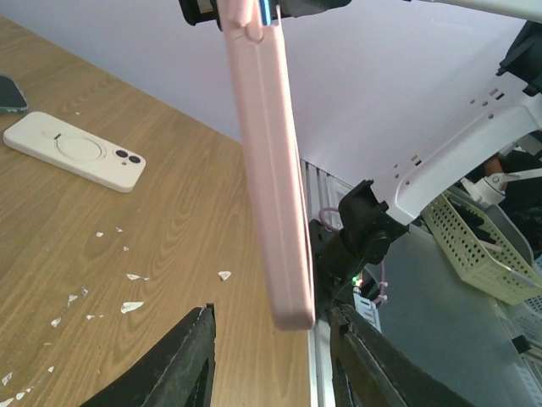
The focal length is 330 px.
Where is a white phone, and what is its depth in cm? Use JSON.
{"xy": [40, 135], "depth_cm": 39.7}
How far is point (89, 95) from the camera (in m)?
0.522
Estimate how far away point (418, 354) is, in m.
0.498
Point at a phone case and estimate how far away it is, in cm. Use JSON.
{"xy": [255, 44], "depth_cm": 6.7}
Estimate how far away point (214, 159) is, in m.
0.578
